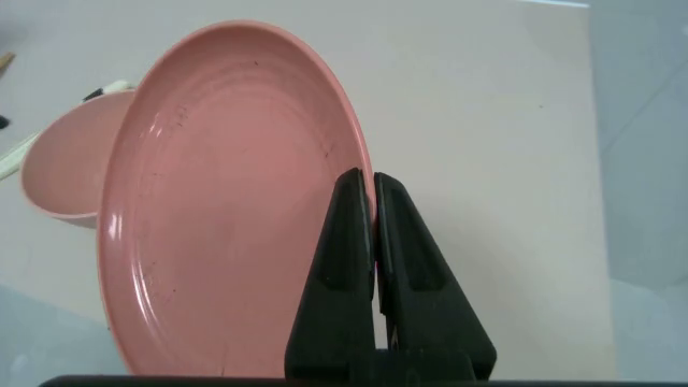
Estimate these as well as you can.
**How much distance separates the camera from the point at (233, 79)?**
17.1cm.

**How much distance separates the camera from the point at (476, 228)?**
35.9cm.

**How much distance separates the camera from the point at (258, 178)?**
16.8cm.

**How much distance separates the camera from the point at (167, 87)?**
18.0cm.

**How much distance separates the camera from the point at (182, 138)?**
18.7cm.

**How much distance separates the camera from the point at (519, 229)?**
35.7cm.

